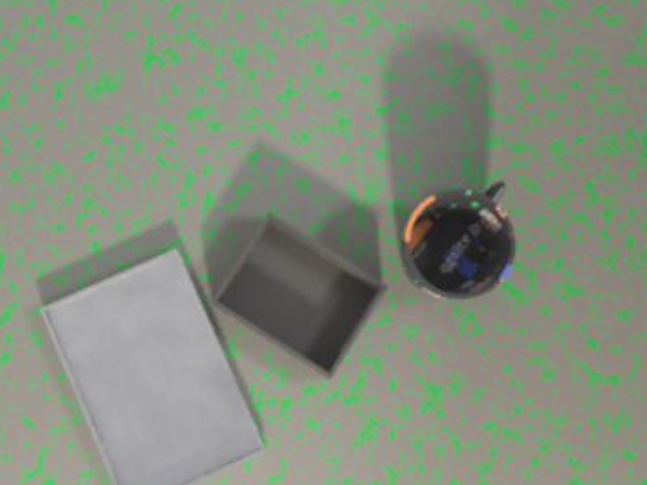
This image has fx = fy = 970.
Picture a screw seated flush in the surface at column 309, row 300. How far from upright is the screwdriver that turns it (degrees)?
0

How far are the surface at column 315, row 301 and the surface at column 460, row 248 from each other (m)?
0.15

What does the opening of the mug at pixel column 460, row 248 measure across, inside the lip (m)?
0.09

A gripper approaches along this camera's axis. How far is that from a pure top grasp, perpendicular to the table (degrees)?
8

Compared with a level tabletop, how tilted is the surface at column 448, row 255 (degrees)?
0

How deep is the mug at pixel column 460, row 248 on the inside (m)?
0.08

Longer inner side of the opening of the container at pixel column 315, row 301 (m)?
0.12

